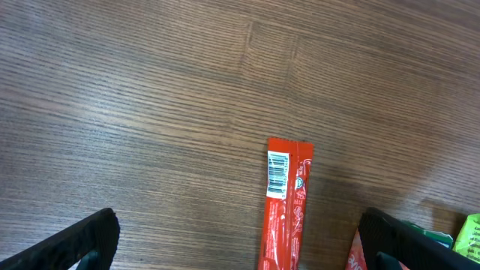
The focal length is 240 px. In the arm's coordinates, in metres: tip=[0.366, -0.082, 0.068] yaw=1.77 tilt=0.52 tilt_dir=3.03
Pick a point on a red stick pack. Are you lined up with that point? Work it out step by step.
Red stick pack: pixel (290, 154)
Spot straight below the gripper: (220, 186)
Offset right in the picture ~ 0.051 m
Offset up in the picture ~ 0.023 m
Picture right, in the arm's axes = (cos(yaw), sin(yaw)) = (cos(1.77), sin(1.77)) = (-0.198, 0.980)
Picture up, in the arm's axes = (-sin(yaw), cos(yaw)) = (-0.980, -0.198)
Move = offset right * picture right + offset up * picture up = 0.051 * (-0.198, 0.980) + 0.023 * (-0.980, -0.198) = (-0.033, 0.045) m
New position = tip + move = (0.366, -0.082) + (-0.033, 0.045) = (0.333, -0.037) m
Distance to move = sqrt((-0.033)**2 + 0.045**2) = 0.056 m
Lined up (within 0.02 m)? 0.056 >= 0.02, so no
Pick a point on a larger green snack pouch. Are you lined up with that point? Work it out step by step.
Larger green snack pouch: pixel (467, 243)
Spot straight below the gripper: (220, 186)
Offset right in the picture ~ 0.196 m
Offset up in the picture ~ -0.046 m
Picture right, in the arm's axes = (cos(yaw), sin(yaw)) = (cos(1.77), sin(1.77)) = (-0.198, 0.980)
Picture up, in the arm's axes = (-sin(yaw), cos(yaw)) = (-0.980, -0.198)
Move = offset right * picture right + offset up * picture up = 0.196 * (-0.198, 0.980) + (-0.046) * (-0.980, -0.198) = (0.006, 0.201) m
New position = tip + move = (0.366, -0.082) + (0.006, 0.201) = (0.372, 0.119) m
Distance to move = sqrt(0.006**2 + 0.201**2) = 0.201 m
Lined up (within 0.02 m)? 0.201 >= 0.02, so no
